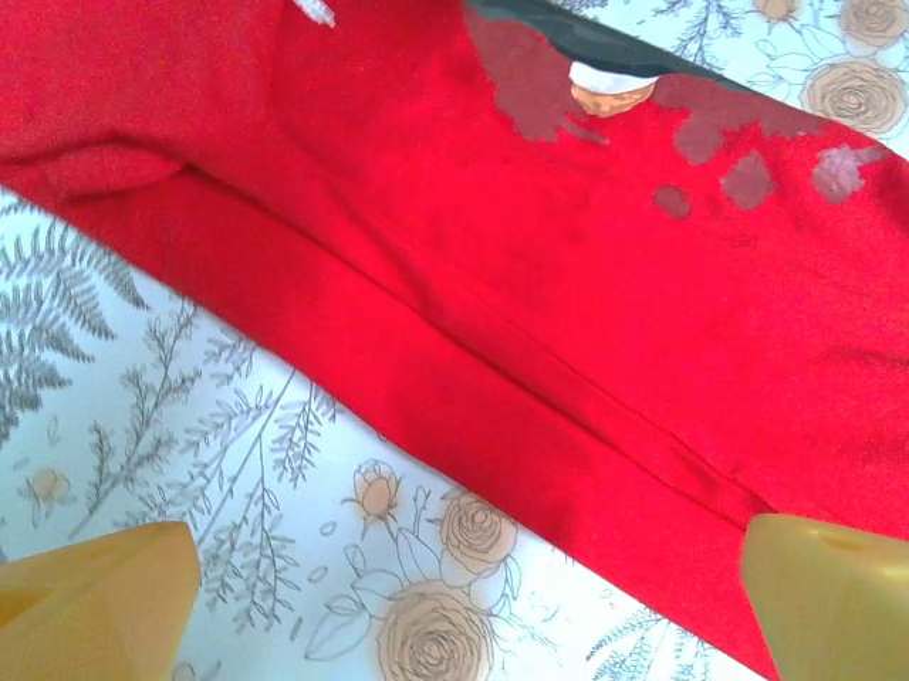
Operator: Measured only along the gripper's pointing direction, how far away from the fingertips is the red cloth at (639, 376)?
Robot: Approximately 9.2 cm.
Operator: gripper to the red cloth: go left or go right?
Robot: I'd say right.
